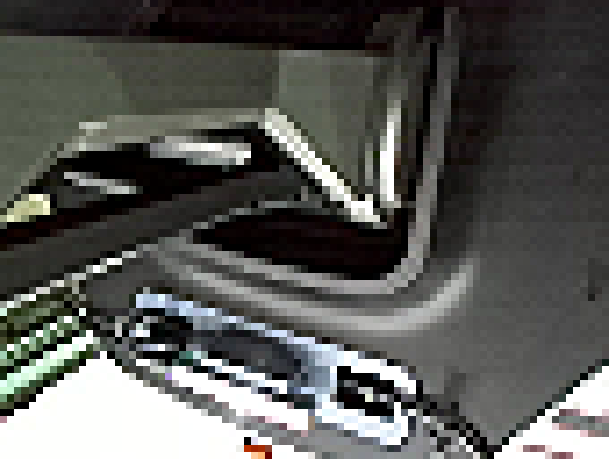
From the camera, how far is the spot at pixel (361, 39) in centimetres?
~33.6 centimetres
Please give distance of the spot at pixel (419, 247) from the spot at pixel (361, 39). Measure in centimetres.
~12.4 centimetres
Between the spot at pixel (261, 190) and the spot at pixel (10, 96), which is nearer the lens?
The spot at pixel (10, 96)
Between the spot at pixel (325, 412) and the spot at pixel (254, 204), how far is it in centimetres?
~23.2 centimetres
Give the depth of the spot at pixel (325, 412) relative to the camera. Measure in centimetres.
~46.6 centimetres
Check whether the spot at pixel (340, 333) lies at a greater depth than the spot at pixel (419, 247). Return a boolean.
True
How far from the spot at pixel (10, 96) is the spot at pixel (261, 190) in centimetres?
~15.0 centimetres
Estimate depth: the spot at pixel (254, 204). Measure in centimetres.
~28.5 centimetres
